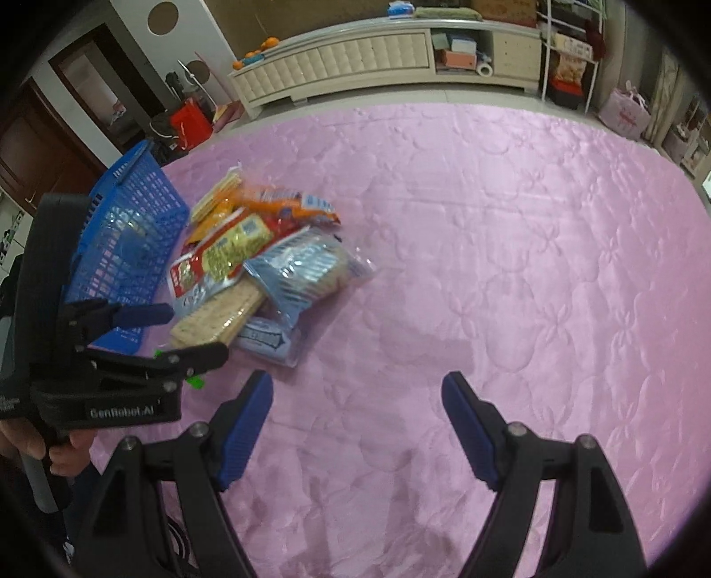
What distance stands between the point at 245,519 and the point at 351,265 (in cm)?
21.2

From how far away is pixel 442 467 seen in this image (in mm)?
132

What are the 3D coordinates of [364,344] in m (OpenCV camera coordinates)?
(0.007, 0.027, 0.174)

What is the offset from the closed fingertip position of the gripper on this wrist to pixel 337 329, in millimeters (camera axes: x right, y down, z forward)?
(-13, -19, 54)

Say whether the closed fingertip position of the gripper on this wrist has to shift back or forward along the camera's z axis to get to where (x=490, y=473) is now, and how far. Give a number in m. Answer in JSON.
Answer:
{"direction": "back", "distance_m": 0.069}

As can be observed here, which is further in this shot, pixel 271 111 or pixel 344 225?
pixel 271 111

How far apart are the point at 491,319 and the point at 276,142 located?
1.110 feet

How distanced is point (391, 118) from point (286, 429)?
339 mm

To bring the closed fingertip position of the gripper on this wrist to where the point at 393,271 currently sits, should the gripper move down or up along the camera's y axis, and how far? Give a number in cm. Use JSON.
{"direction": "up", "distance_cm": 5.9}

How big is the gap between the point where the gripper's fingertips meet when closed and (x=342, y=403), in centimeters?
4.3

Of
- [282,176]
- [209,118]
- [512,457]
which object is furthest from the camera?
[209,118]

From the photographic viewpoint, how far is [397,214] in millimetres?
208

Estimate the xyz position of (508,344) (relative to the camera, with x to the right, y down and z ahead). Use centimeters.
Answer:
(9.6, 2.6, 14.9)

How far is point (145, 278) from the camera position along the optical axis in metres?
0.26

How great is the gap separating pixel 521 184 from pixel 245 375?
0.28 metres

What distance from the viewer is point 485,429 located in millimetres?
73

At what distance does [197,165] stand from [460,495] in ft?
1.77

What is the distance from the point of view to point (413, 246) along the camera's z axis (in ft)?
0.64

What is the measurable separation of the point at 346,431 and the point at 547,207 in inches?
9.15

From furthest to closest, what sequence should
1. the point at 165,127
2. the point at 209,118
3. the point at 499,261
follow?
the point at 209,118 > the point at 165,127 > the point at 499,261

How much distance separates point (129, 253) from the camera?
0.23 meters

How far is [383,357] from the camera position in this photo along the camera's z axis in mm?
168

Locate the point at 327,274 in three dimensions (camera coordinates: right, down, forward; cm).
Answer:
(-1.8, -2.0, 18.3)

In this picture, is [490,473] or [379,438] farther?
[379,438]

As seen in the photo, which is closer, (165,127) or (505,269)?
(505,269)

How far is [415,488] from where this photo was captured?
131 millimetres

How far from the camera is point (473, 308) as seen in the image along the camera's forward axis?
164 millimetres
